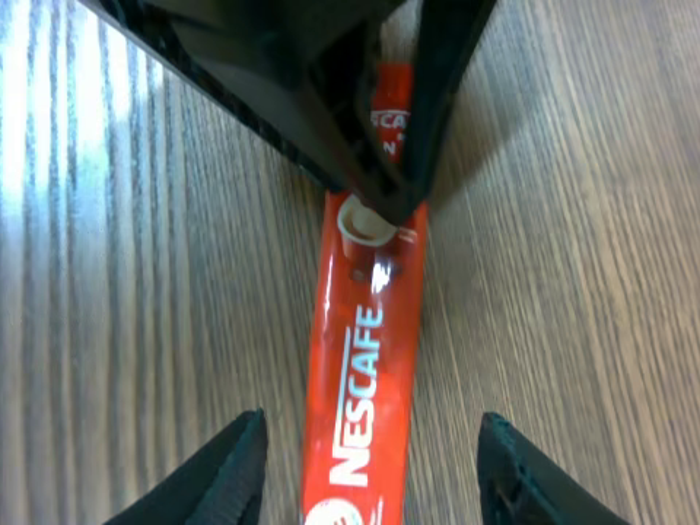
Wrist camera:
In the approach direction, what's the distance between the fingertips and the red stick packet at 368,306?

It's 44 mm.

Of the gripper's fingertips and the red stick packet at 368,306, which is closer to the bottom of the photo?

The gripper's fingertips are closer to the bottom edge than the red stick packet at 368,306.

